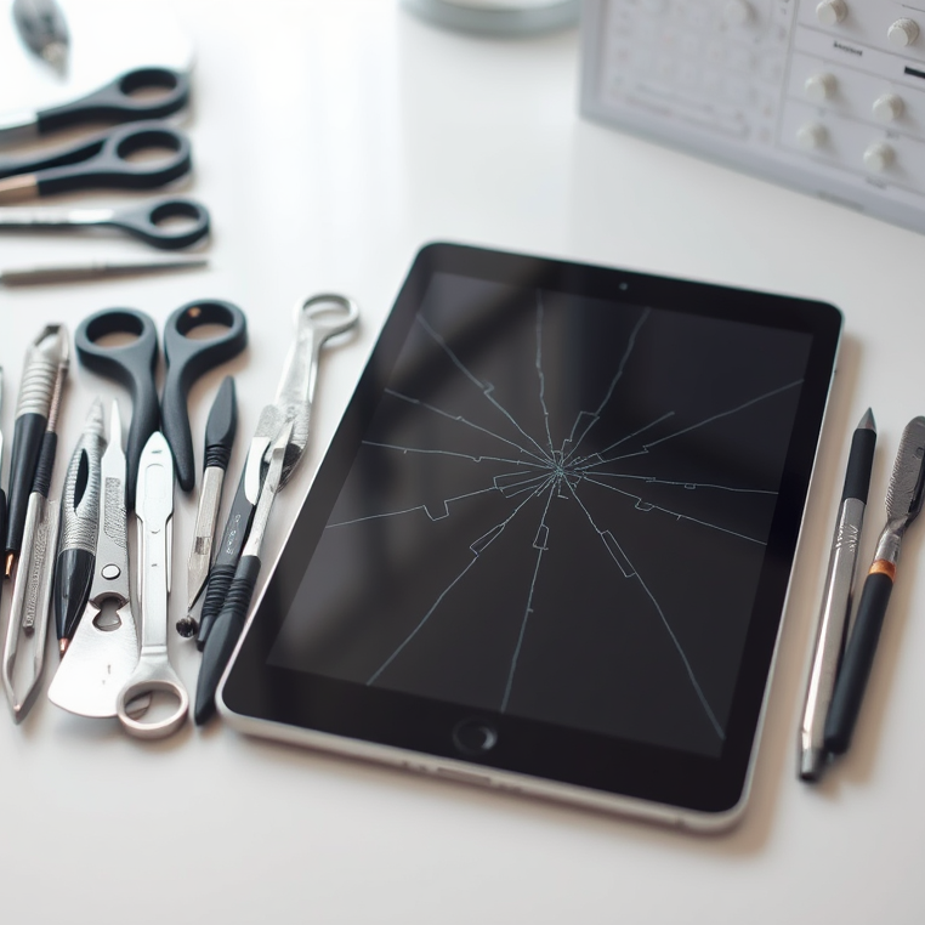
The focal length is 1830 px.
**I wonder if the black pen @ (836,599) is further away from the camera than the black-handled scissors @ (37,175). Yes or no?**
No.

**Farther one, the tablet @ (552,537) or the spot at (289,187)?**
The spot at (289,187) sits farther back.

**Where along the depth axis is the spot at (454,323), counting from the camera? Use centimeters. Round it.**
Approximately 62 cm.

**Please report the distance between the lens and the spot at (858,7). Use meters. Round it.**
Approximately 0.62 m.

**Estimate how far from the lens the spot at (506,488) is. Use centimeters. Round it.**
The depth is 56 cm.

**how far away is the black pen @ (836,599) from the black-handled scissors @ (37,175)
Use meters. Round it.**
I'd say 0.34 m.

